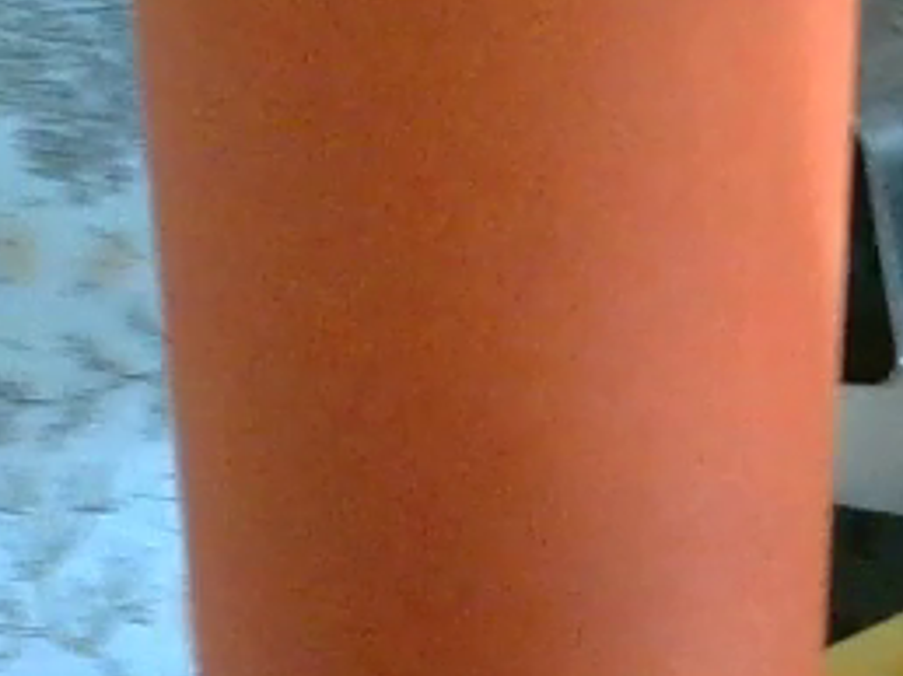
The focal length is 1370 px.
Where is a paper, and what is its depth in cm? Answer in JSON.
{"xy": [498, 313], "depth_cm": 4.2}
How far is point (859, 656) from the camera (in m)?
0.15
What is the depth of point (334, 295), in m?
0.04
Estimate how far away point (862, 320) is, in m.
0.20
